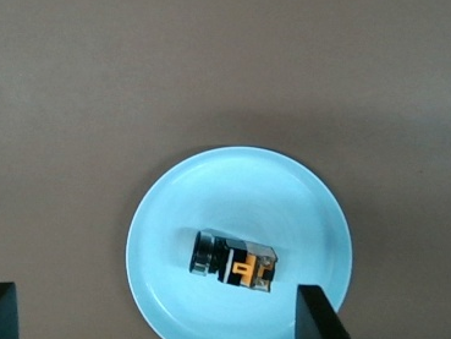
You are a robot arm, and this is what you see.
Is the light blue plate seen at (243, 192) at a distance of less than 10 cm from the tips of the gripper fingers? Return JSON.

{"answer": false}

